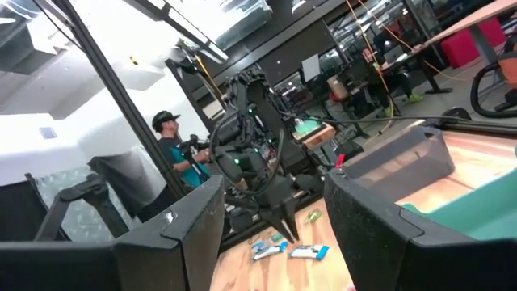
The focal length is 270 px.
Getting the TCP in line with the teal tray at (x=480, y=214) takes twenty-eight centimetres to the right and fifteen centimetres down.
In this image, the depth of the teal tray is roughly thirty-four centimetres.
